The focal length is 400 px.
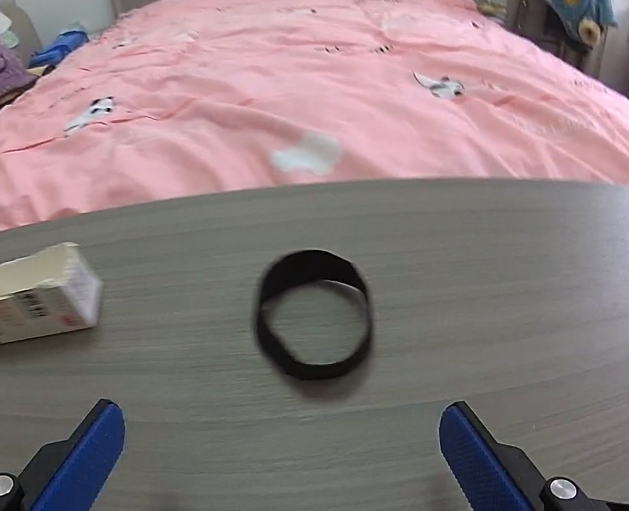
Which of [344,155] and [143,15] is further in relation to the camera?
[143,15]

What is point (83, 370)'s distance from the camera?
16.1 cm

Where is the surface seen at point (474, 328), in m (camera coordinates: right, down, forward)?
(0.076, 0.033, 0.173)

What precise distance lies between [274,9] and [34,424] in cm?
138.7

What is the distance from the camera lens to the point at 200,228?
22.6cm

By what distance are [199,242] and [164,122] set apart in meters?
0.360

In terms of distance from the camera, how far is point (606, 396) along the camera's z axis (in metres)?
0.142

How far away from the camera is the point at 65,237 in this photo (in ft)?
0.752

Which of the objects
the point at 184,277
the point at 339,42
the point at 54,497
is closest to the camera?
the point at 54,497

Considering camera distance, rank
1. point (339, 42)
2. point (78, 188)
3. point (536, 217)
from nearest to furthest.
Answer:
point (536, 217)
point (78, 188)
point (339, 42)

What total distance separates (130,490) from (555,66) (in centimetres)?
115.7

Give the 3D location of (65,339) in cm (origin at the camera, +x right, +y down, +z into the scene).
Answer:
(-12.9, 4.1, 17.3)

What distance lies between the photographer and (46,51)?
4.344 ft

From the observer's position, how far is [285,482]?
0.128 m

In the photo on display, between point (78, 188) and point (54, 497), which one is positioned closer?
point (54, 497)

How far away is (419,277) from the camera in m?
0.196

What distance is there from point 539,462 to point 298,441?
0.101 meters

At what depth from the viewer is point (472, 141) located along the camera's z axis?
0.409m

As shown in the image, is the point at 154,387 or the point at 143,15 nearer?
the point at 154,387

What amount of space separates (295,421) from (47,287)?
0.128 m

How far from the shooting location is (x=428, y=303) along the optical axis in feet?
0.603

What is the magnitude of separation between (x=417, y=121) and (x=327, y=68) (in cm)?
23.0

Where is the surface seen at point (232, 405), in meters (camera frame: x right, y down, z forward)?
(-0.033, 0.061, 0.151)
